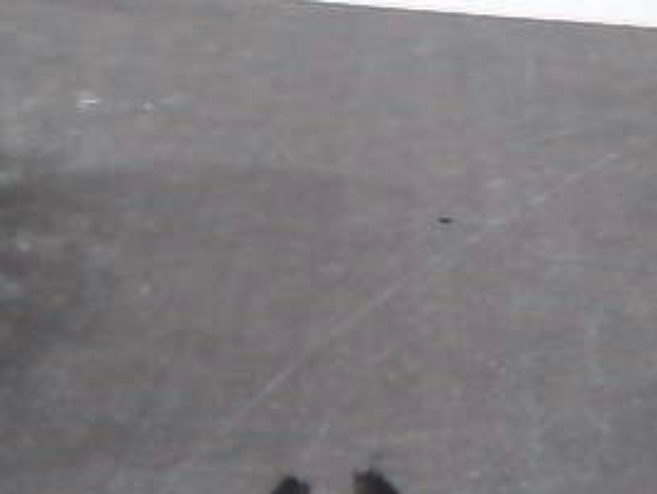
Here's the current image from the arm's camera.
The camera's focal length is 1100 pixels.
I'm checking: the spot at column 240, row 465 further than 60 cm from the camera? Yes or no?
no

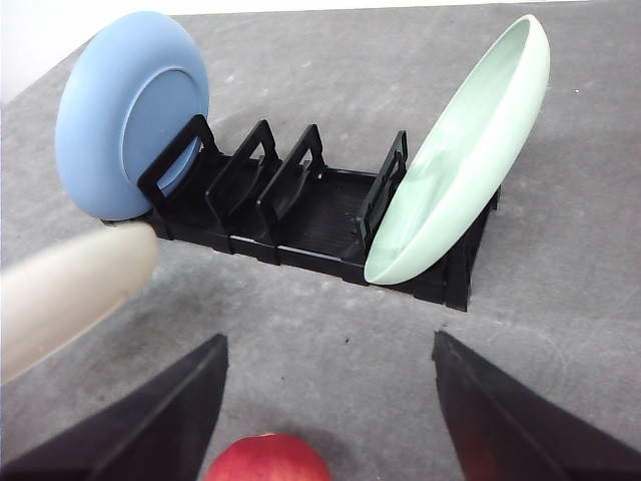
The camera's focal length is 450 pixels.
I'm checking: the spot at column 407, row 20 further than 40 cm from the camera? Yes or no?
yes

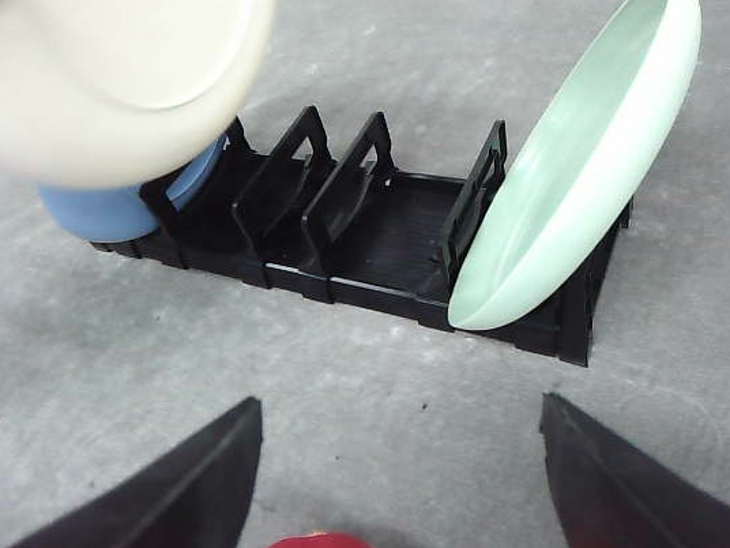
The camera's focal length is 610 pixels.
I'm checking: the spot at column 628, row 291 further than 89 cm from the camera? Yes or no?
no

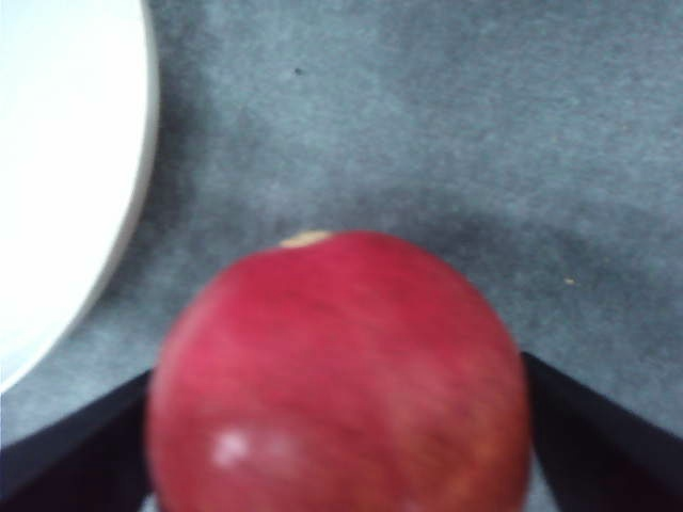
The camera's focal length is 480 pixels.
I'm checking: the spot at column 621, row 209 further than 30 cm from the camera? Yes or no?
no

